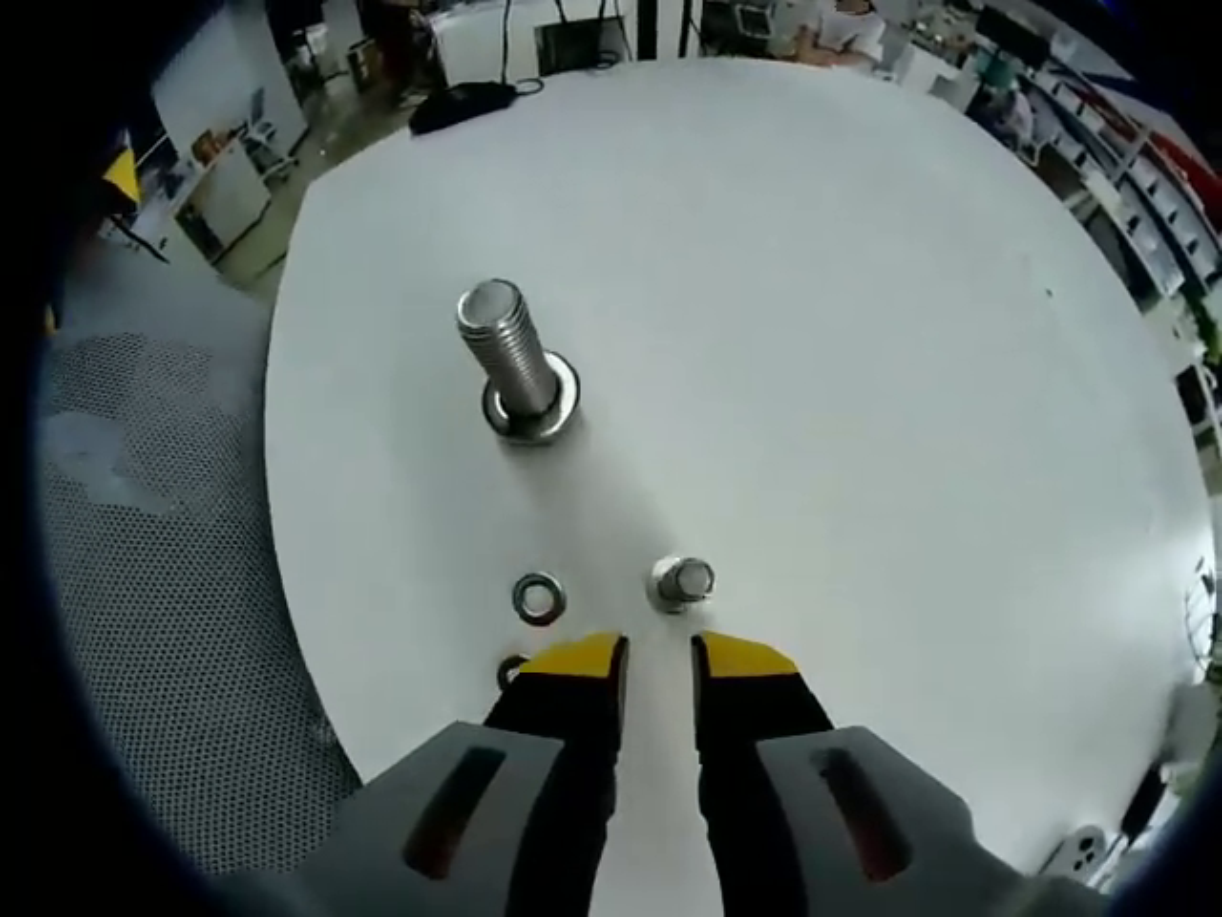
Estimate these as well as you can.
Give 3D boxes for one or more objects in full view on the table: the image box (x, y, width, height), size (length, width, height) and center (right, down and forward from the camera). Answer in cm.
large metal bolt: [456, 279, 123, 164]; [3.5, 2.5, 7.0]; [-2.9, -2.4, 12.9] cm

